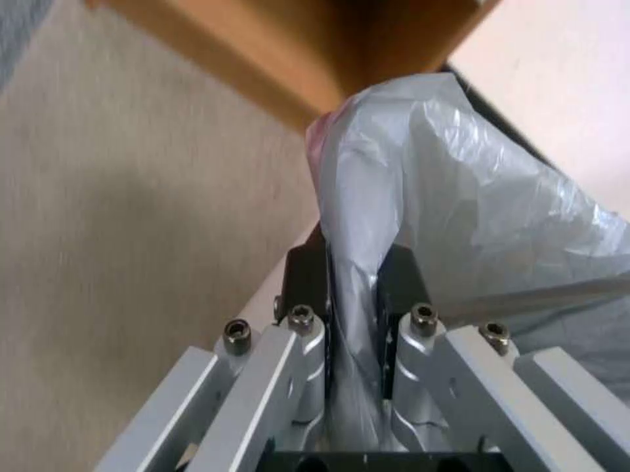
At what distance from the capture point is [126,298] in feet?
1.07

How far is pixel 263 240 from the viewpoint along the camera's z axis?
43.1cm

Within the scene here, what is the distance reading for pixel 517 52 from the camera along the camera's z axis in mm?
769

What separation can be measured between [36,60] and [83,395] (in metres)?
0.27

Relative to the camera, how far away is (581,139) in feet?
3.09

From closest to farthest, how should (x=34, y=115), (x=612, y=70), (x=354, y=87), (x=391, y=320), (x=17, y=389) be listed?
(x=391, y=320) < (x=17, y=389) < (x=34, y=115) < (x=354, y=87) < (x=612, y=70)

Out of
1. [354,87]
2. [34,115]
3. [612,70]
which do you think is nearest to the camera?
[34,115]

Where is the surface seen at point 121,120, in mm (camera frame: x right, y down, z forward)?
(-227, -101, 371)

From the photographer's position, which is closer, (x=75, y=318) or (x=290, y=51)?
(x=75, y=318)

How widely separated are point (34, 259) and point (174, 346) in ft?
0.46

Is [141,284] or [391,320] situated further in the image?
[141,284]

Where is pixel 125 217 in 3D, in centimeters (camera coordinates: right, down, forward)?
(-20.8, -1.5, 34.7)

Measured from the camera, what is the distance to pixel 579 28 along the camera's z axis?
0.71 meters

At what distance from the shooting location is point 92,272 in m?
0.32

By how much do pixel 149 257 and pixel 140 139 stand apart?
0.11 m

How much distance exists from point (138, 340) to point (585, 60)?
101.6 cm

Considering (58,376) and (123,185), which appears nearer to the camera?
(58,376)

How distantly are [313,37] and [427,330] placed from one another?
1.571ft

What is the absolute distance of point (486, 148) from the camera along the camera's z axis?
135 mm

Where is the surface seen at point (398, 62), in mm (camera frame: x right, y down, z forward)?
(118, -185, 453)

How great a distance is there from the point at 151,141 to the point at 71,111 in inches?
3.17

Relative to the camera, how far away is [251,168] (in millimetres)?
449

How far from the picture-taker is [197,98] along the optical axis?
43.0 centimetres
